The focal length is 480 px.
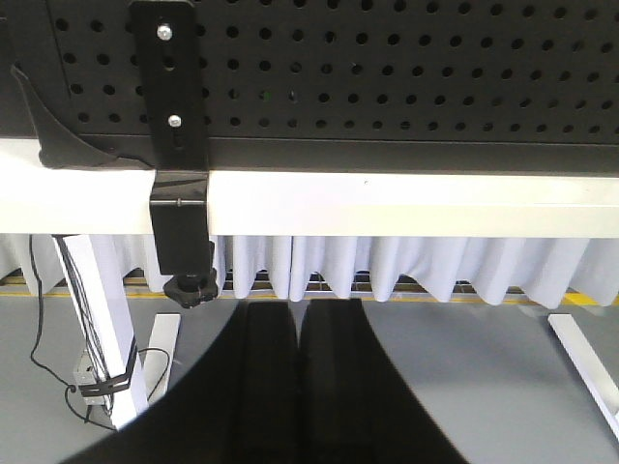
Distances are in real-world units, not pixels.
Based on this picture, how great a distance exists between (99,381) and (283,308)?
78.5cm

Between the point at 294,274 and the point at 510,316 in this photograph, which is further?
the point at 510,316

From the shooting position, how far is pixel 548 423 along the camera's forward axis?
3.574 ft

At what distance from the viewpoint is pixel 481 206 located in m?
0.27

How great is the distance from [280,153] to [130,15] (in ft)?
0.34

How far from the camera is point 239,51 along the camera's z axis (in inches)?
9.37

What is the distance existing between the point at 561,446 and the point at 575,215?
1014 millimetres

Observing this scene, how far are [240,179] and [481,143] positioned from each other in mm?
142

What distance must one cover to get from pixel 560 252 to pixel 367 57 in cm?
106.4

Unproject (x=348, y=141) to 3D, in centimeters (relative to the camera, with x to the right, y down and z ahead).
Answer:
(2.9, -4.0, 27.4)

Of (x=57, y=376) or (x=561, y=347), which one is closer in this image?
(x=57, y=376)

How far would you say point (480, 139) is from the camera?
0.28 metres

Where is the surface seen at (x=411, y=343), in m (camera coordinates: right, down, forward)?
(0.298, 0.350, 1.252)

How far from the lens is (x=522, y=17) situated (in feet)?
0.77

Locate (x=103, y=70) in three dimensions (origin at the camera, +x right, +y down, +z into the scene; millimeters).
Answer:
(-97, -70, 240)

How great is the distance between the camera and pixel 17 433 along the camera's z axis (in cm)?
100.3

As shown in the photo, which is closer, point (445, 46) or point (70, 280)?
point (445, 46)

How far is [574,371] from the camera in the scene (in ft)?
3.97

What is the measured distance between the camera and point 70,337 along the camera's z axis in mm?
1204

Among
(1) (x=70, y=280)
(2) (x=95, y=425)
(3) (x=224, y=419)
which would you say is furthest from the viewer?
(2) (x=95, y=425)

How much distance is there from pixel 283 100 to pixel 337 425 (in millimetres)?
207

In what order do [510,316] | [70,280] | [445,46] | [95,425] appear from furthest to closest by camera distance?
1. [510,316]
2. [95,425]
3. [70,280]
4. [445,46]

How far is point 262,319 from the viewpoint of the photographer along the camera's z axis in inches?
3.90
